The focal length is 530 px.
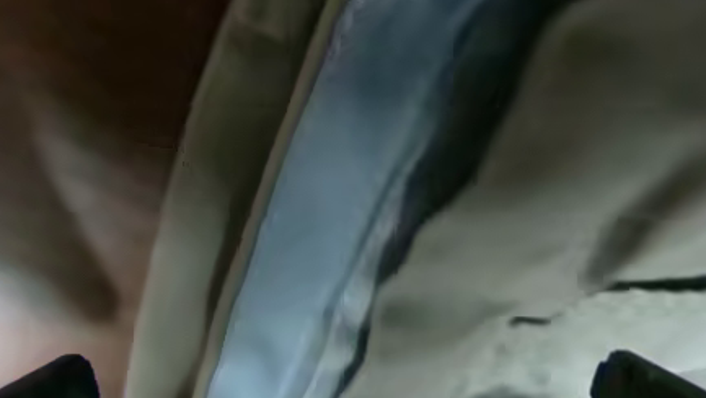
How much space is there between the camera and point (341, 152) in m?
0.096

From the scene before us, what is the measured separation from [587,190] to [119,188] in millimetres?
97

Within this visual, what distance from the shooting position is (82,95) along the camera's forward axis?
0.079m

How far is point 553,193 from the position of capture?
116mm

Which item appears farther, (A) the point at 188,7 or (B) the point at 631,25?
(B) the point at 631,25

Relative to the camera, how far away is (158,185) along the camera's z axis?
0.093 meters

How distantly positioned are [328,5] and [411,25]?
1.4 cm

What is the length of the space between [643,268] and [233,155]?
11.4cm

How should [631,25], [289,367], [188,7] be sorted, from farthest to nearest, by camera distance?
[289,367] → [631,25] → [188,7]

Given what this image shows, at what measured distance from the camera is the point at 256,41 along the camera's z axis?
0.082 meters

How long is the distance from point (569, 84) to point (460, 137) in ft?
0.078

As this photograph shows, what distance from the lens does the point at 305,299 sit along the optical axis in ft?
0.369

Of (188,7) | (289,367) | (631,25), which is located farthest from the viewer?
(289,367)

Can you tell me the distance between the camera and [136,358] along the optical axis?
0.115 meters

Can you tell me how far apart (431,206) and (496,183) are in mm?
15

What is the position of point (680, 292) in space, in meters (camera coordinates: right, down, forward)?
(0.097, 0.028, 0.157)

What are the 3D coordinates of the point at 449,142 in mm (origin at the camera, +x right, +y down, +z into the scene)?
(19, -11, 103)

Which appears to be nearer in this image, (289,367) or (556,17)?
(556,17)

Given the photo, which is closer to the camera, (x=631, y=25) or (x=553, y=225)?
(x=631, y=25)

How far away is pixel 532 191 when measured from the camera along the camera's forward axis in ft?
0.375

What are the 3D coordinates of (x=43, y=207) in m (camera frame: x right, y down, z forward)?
(-0.053, 0.002, 0.089)

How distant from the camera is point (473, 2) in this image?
87 mm

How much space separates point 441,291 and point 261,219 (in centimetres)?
4.7
